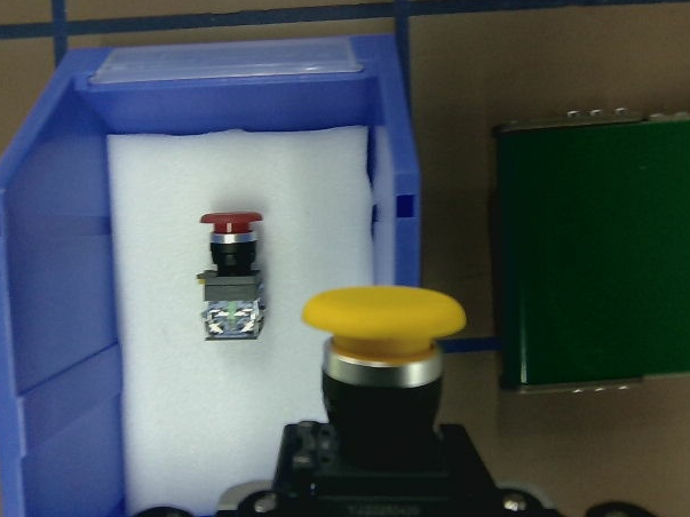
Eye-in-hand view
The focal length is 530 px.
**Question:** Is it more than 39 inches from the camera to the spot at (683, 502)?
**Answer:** no

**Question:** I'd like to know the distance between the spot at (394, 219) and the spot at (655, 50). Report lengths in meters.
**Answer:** around 0.270 meters

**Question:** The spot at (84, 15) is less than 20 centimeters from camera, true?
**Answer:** no

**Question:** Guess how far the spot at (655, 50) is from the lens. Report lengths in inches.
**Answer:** around 14.9 inches

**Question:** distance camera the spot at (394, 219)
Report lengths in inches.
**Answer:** around 9.7 inches

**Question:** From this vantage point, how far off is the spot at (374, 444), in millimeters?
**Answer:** around 130 millimeters

